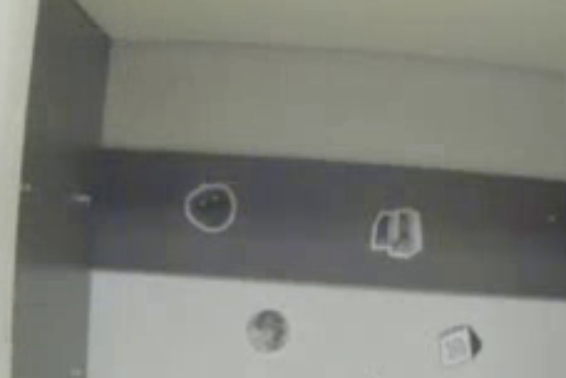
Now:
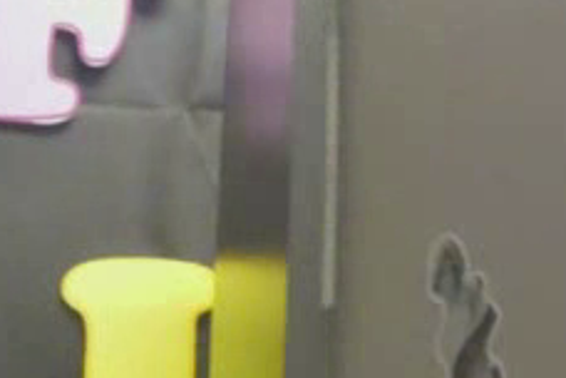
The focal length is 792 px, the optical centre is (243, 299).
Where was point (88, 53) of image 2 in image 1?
out of view
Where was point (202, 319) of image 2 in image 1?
hidden
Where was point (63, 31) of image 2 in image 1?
out of view
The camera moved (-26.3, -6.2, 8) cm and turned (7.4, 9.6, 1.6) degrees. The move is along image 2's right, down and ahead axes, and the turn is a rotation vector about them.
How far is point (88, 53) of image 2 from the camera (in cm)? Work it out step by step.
Match in image 1: out of view, so can't triangulate
Depth by eye ≈ 89.7 cm
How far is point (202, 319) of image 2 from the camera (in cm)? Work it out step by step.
Match in image 1: hidden, so can't triangulate
Depth by eye ≈ 84.5 cm
